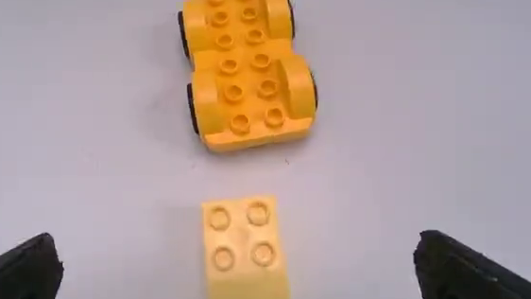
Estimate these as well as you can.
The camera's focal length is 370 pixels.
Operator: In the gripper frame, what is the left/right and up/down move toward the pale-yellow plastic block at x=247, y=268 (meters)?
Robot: 0.004 right; 0.044 down
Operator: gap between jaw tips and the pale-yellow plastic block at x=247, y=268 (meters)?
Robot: 0.056
